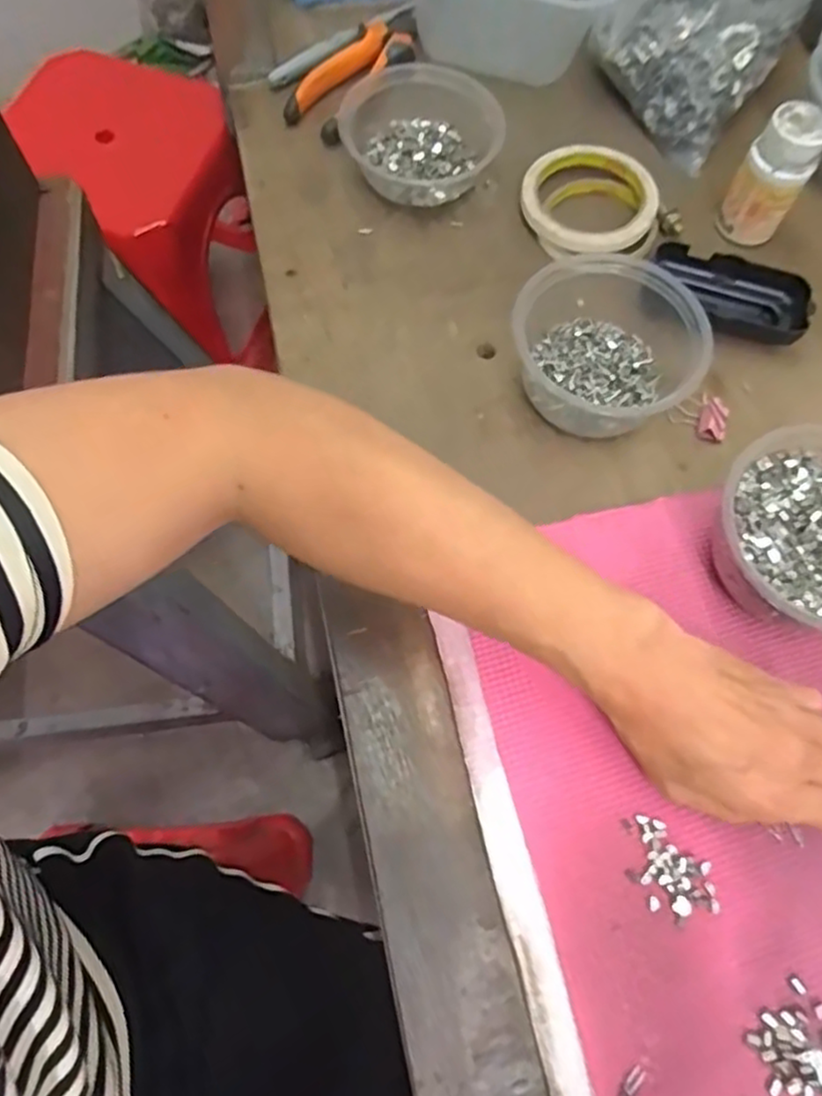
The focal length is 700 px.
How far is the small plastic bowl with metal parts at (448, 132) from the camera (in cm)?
51.5
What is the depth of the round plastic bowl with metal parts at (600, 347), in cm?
44.5
